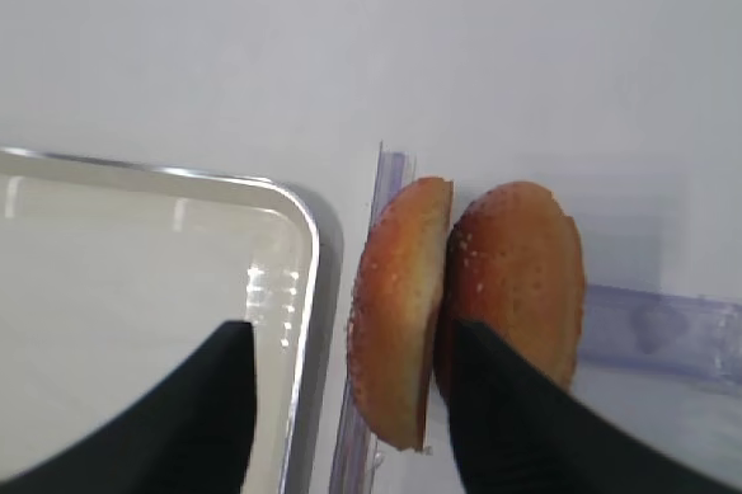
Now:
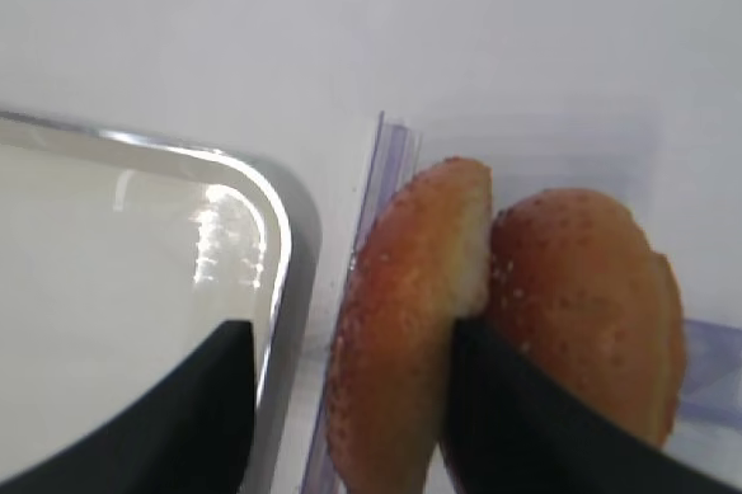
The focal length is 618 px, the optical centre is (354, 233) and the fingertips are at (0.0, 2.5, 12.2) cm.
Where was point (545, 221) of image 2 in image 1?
[491, 210]
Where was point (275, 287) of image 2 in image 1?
[308, 284]
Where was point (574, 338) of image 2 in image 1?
[508, 292]
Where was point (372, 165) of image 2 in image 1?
[376, 185]
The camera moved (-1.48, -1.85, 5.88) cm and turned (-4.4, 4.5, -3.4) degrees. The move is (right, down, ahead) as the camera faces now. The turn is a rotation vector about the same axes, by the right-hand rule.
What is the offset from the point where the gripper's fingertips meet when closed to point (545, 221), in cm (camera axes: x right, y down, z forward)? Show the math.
Match in image 1: (491, 210)
Lens distortion: small
With the camera's turn undone = (491, 210) rotated by (4.4, -4.5, 3.4) degrees = (444, 170)
Parallax in x = 444 - 545 = -101 px
Pixels from centre = 444 - 354 = 90 px
Depth = (focal length * move right - pixels from centre * move ahead) / parallax = (618 * (-1.48) - 90 * 5.88) / (-101) = (-914.64 - 529.2) / (-101) = -1443.84 / (-101) = 14.3 cm
Right of the camera = (x - centre x) * depth / focal length = (545 - 354) * 14.3 / 618 = 4.4 cm
Down from the camera = (y - centre y) * depth / focal length = (221 - 233) * 14.3 / 618 = -0.3 cm
From the fingertips = (right, down, depth) - fingertips = (4.4, -0.3, 14.3) - (0.0, 2.5, 12.2) = (4.4, -2.8, 2.1) cm
Is that point where the fingertips would close? no
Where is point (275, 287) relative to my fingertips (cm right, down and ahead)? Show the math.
Match in image 1: (308, 284)
Lens distortion: small
With the camera's turn undone = (308, 284) rotated by (4.4, -4.5, 3.4) degrees = (257, 232)
Parallax in y = 232 - 287 = -55 px
Pixels from centre = 232 - 233 = -1 px
Depth = (focal length * move down - pixels from centre * move ahead) / parallax = (618 * (-1.85) - (-1) * 5.88) / (-55) = (-1143.3 - (-5.88)) / (-55) = -1137.42 / (-55) = 20.7 cm
Right of the camera = (x - centre x) * depth / focal length = (275 - 354) * 20.7 / 618 = -2.6 cm
Down from the camera = (y - centre y) * depth / focal length = (287 - 233) * 20.7 / 618 = 1.8 cm
From the fingertips = (right, down, depth) - fingertips = (-2.6, 1.8, 20.7) - (0.0, 2.5, 12.2) = (-2.6, -0.7, 8.5) cm
Is that point where the fingertips would close? no
